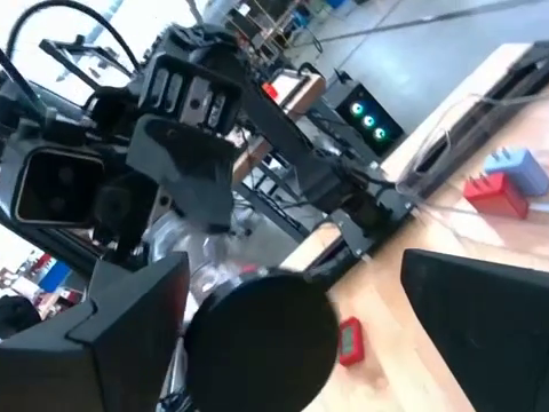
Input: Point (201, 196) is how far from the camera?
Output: Around 6.8 inches.
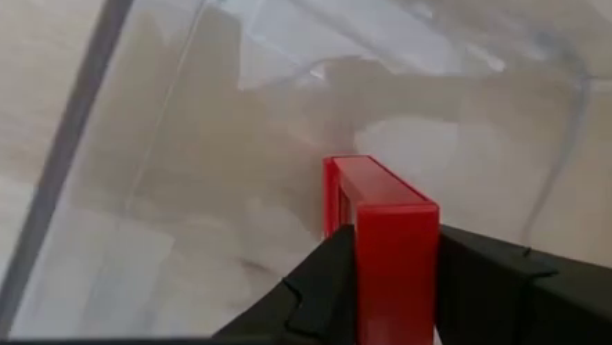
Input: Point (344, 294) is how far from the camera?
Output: Around 2.9 inches.
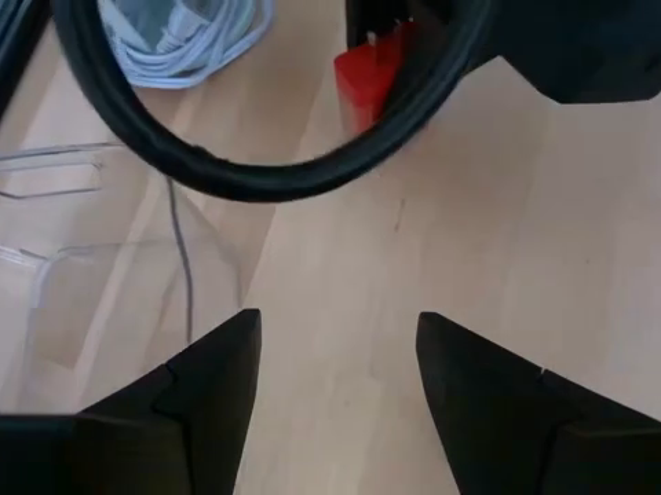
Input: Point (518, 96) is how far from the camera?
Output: Around 10.9 inches.
